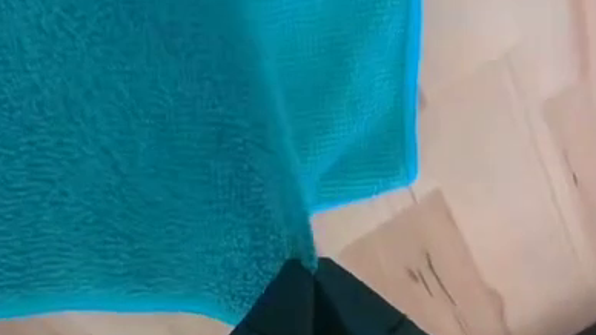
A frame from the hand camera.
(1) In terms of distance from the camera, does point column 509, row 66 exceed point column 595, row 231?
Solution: no
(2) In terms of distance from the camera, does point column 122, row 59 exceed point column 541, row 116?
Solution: no
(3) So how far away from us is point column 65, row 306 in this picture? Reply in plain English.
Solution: By my estimate, point column 65, row 306 is 5.8 inches from the camera.
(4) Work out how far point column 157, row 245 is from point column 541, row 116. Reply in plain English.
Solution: Taking depth into account, point column 157, row 245 and point column 541, row 116 are 5.4 inches apart.
